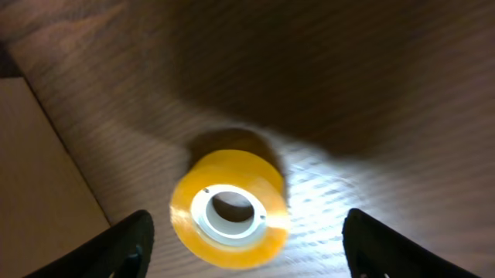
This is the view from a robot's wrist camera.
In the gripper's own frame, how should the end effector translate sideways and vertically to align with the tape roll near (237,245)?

3 millimetres to the left, 26 millimetres down

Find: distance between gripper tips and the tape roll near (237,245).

roughly 30 millimetres

